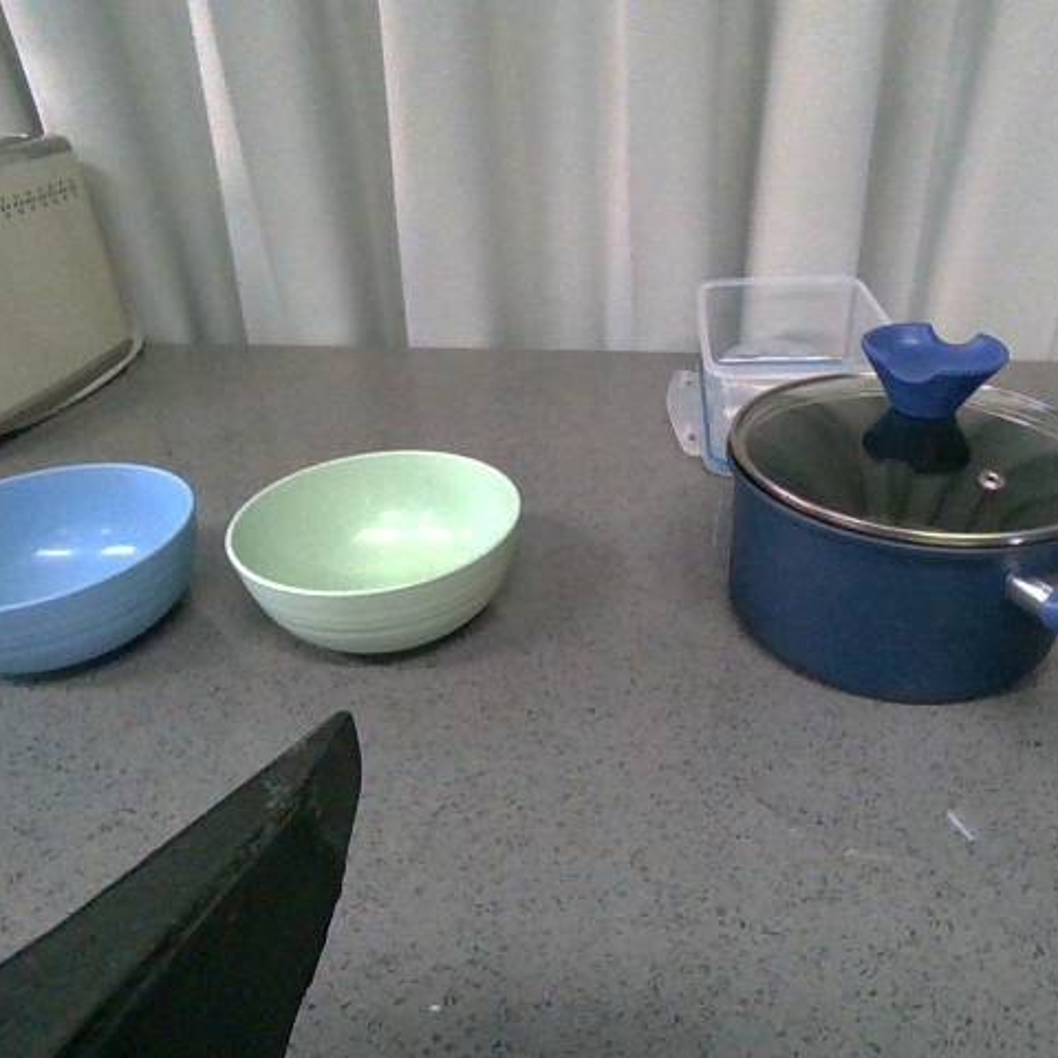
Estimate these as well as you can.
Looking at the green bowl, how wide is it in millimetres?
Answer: 125 millimetres
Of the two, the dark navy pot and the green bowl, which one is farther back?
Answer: the green bowl
